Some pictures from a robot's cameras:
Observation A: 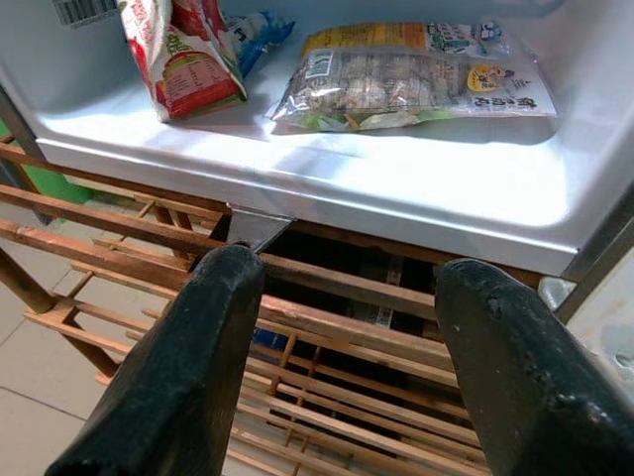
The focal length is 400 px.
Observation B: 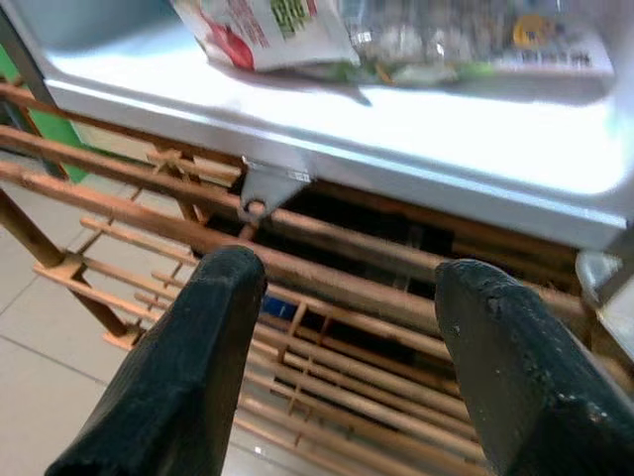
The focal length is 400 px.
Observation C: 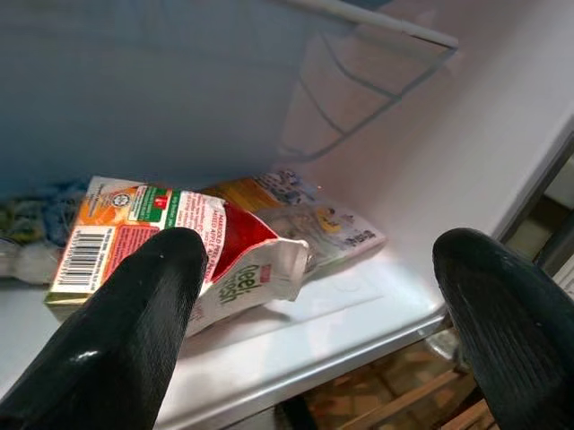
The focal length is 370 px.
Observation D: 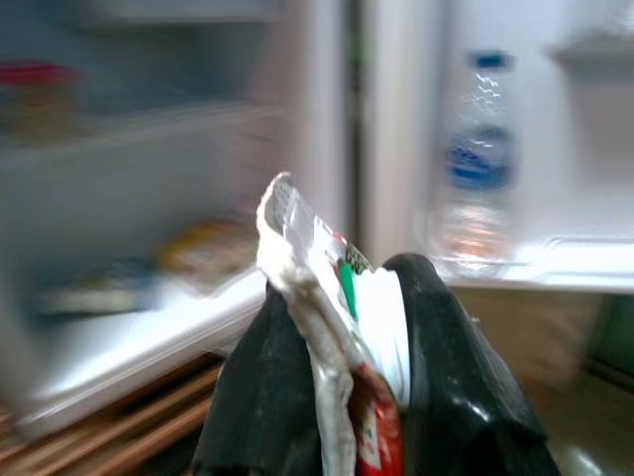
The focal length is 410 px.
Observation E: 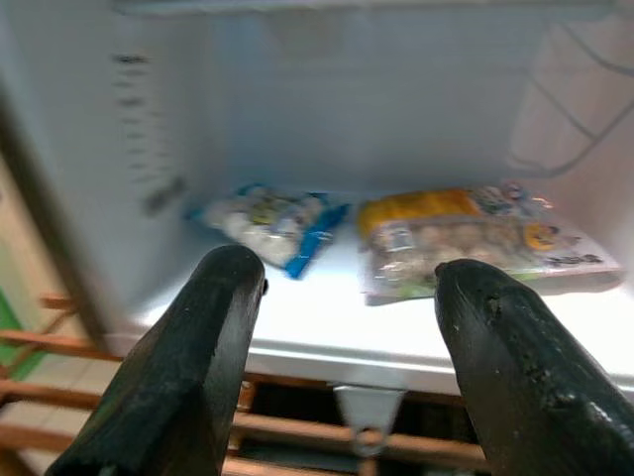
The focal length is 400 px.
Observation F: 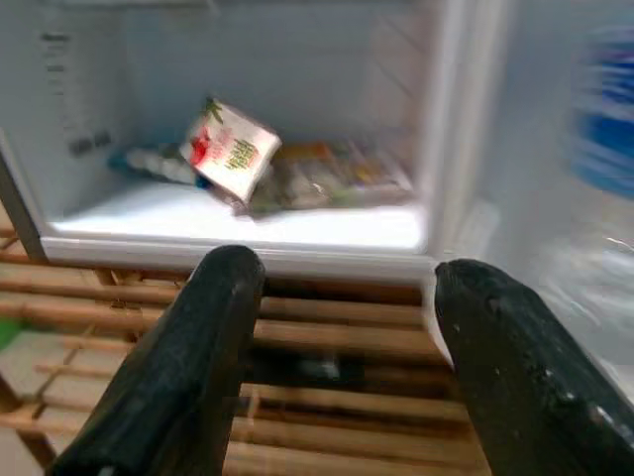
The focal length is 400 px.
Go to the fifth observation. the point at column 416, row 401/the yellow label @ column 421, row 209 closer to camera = the point at column 416, row 401
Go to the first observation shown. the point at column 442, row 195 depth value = 23 centimeters
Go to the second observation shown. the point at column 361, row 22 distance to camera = 24 centimeters
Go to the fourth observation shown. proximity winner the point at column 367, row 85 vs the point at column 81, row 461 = the point at column 81, row 461
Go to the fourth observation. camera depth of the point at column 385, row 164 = 42 centimeters
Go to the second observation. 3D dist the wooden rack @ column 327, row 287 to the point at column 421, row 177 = 8 centimeters
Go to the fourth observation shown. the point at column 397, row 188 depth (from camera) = 43 centimeters
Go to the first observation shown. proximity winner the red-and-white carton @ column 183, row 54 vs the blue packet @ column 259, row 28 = the red-and-white carton
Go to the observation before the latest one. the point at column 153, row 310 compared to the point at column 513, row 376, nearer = the point at column 513, row 376
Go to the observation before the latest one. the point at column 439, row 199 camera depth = 36 centimeters
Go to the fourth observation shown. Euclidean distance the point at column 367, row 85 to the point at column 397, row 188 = 11 centimeters
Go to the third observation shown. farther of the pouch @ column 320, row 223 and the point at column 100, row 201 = the pouch @ column 320, row 223
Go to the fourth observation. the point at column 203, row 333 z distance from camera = 38 centimeters
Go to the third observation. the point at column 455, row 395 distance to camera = 30 centimeters
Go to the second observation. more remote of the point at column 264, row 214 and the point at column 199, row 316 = the point at column 264, row 214
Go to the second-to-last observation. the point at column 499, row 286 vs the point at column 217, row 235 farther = the point at column 217, row 235
